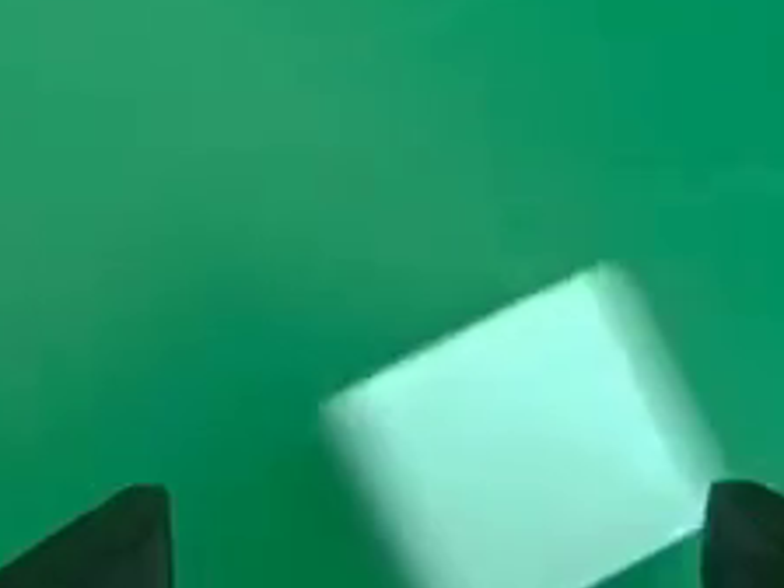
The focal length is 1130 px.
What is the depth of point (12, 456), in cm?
14.0
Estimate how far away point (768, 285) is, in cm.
15.1
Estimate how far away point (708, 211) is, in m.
0.151
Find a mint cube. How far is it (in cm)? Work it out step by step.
Pixel: (523, 456)
Endpoints: (463, 328), (597, 582)
Size in pixels = √((597 - 463)² + (582 - 328)²) = 287 px
True size ≈ 3.0 cm
Distance = focal length × true size / size in pixels = 1130 × 3.0 / 287 = 11.8 cm
